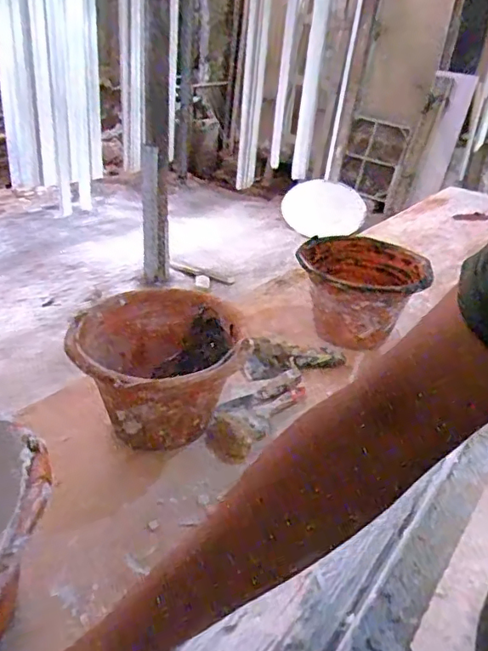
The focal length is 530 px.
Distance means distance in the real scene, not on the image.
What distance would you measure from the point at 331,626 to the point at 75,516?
1.071 feet

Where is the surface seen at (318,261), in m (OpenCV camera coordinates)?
(0.157, -0.135, 1.107)

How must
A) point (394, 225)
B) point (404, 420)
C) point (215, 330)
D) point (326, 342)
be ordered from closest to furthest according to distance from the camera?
point (404, 420), point (215, 330), point (326, 342), point (394, 225)

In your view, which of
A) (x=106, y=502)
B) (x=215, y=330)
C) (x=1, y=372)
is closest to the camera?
(x=106, y=502)

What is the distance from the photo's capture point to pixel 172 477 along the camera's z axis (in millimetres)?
731

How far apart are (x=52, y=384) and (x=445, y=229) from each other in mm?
1552

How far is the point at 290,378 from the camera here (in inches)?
36.50

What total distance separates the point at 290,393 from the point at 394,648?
40.5 centimetres

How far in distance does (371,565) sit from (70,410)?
1.633 ft

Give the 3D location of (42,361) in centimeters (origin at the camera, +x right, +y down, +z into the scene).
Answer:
(-82.5, 14.5, 219.4)

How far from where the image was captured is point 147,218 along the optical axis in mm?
2517

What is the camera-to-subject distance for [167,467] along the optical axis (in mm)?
746

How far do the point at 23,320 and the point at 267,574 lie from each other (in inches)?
92.47

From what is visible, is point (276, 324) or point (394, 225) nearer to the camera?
point (276, 324)

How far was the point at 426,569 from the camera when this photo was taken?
24.91 inches

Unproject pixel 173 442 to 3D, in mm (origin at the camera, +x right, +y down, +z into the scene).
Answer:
(-100, 167, 770)

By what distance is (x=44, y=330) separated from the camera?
238.6 centimetres

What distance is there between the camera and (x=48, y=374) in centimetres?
212.4

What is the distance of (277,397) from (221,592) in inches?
20.11

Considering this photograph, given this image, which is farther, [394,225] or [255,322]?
[394,225]

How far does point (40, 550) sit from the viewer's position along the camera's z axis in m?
0.61

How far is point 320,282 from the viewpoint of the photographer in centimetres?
99.6

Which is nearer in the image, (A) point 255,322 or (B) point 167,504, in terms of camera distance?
(B) point 167,504
